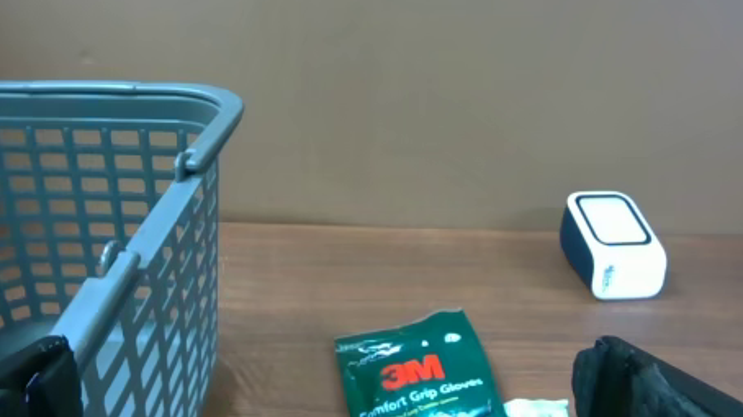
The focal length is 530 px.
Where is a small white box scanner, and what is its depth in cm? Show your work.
Location: (607, 241)
Opposite edges: (577, 193), (642, 296)
Size in pixels = sqrt((642 - 577)^2 + (296 - 193)^2) = 122 px
Actual size ≈ 14.4 cm
Distance from the camera = focal length * actual size / size in pixels = 530 * 14.4 / 122 = 62.6 cm
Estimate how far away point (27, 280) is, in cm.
53.1
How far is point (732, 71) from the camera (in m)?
0.66
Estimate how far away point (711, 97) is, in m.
0.68
